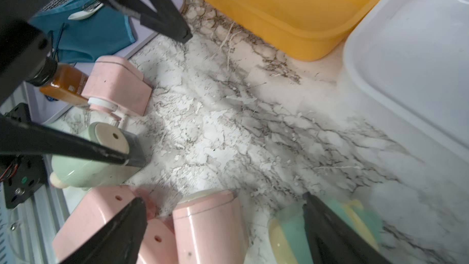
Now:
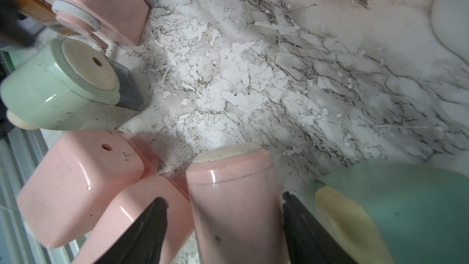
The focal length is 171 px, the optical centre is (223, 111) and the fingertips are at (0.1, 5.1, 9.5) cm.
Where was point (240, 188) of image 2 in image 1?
[203, 218]
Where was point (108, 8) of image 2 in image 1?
[124, 97]
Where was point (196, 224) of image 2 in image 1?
[178, 249]
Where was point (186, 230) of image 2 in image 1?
[173, 260]
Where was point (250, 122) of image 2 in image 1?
[225, 171]
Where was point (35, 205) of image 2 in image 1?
[66, 246]
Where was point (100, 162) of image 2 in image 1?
[114, 209]
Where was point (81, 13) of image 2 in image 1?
[107, 103]
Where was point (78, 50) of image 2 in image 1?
[104, 130]
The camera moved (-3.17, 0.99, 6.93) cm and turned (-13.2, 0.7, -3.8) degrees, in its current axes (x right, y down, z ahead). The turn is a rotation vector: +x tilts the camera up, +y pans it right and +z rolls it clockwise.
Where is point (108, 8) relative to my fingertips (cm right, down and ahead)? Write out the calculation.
Match in image 1: (124, 97)
Lens distortion: small, but non-square pixels can throw off triangulation
Depth ≈ 16.5 cm
Right of the camera ≈ -11.1 cm
Down from the camera ≈ -9.3 cm
Offset = (right, down, depth) − fingertips = (-11.1, -9.3, 16.5) − (0.1, 5.1, 9.5) = (-11.2, -14.4, 7.0) cm
Is that point where the fingertips would close? no
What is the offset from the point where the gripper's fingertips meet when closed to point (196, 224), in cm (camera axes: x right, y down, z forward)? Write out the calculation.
Match in image 1: (178, 249)
Lens distortion: small, but non-square pixels can throw off triangulation
Depth ≈ 8.9 cm
Right of the camera ≈ -1.4 cm
Down from the camera ≈ 5.5 cm
Offset = (right, down, depth) − fingertips = (-1.4, 5.5, 8.9) − (0.1, 5.1, 9.5) = (-1.5, 0.4, -0.6) cm
Is that point where the fingertips would close? yes
